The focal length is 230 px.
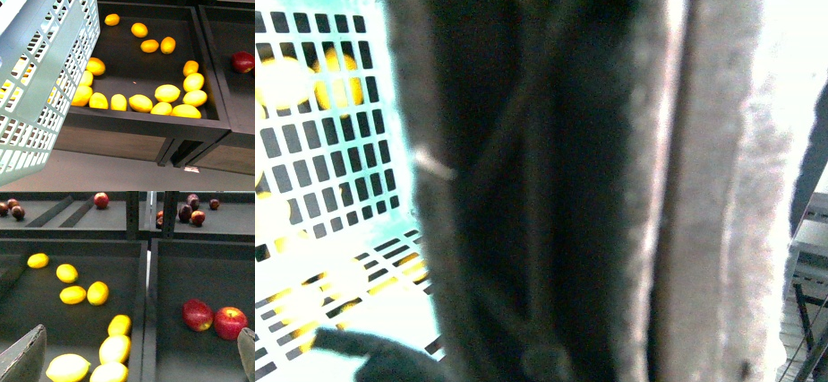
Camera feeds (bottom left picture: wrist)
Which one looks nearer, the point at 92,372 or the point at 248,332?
the point at 248,332

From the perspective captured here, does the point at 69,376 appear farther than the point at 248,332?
Yes

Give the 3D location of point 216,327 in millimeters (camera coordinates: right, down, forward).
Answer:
(233, 109, 623)

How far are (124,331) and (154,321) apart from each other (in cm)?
8.5

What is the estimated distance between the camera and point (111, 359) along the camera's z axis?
52.9 cm

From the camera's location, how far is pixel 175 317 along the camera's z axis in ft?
2.30

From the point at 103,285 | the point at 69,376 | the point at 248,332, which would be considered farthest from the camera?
the point at 103,285

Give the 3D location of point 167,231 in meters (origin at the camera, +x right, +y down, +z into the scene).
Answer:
(0.160, -0.221, 0.934)

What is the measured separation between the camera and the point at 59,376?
493mm

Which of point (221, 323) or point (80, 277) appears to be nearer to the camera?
point (221, 323)

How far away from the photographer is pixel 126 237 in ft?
3.18

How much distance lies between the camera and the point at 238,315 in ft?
2.01

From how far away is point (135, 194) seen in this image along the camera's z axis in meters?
0.86

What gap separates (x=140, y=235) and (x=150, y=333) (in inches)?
21.69

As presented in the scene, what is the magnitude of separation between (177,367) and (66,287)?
0.48 meters

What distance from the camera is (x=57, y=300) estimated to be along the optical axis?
2.559 ft

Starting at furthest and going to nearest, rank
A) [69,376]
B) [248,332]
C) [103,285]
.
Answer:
[103,285] → [69,376] → [248,332]

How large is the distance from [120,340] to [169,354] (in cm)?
13.0

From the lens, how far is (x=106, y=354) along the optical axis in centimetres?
54.0

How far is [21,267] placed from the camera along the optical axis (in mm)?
931

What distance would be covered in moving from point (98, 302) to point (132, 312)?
0.11 meters

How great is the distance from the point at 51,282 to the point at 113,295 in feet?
0.81

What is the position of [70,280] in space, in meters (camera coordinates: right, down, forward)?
(-0.206, -0.021, 0.840)
